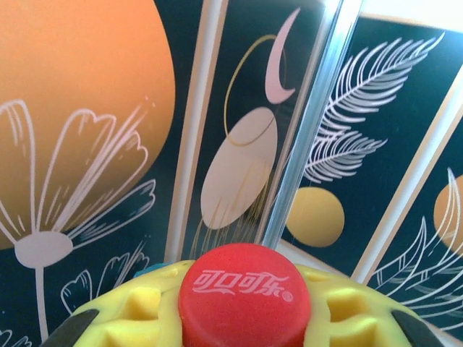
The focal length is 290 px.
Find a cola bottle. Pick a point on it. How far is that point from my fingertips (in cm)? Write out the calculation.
Where the fingertips would meet: pixel (234, 279), depth: about 9.4 cm
Cola bottle: pixel (244, 293), depth: about 7.3 cm
Forward = object depth - fingertip depth = 7.3 - 9.4 = -2.1 cm
Right of the fingertips: about 0.2 cm
Down from the fingertips: about -0.4 cm
Total distance = sqrt(forward^2 + right^2 + down^2) = sqrt((-2.1)^2 + 0.2^2 + (-0.4)^2) = 2.1 cm
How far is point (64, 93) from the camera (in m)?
0.228
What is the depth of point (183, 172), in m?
0.402
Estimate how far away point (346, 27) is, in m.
0.615
